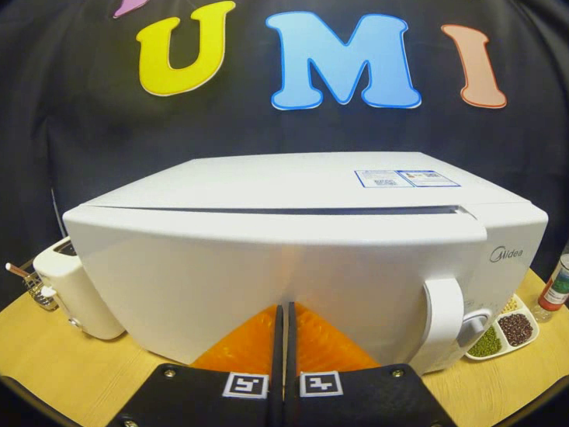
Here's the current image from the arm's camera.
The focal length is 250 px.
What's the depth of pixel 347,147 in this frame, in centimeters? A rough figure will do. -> About 55 centimeters.
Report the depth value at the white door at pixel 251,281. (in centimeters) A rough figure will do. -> About 14 centimeters.
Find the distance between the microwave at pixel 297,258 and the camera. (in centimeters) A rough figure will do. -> About 13 centimeters.
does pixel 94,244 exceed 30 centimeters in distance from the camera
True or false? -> False.
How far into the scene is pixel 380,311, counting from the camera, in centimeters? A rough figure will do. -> About 13 centimeters.
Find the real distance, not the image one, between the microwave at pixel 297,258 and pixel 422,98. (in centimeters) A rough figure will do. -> About 57 centimeters.
